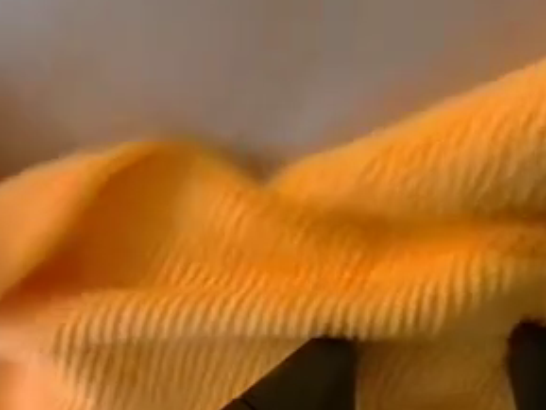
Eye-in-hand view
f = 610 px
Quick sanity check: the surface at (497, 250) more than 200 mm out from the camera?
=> No
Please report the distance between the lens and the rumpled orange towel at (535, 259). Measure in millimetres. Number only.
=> 87
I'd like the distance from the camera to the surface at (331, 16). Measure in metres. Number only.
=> 0.086
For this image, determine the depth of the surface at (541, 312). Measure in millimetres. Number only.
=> 91
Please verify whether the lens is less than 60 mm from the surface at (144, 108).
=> No
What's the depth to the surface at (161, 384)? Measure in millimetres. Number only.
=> 116
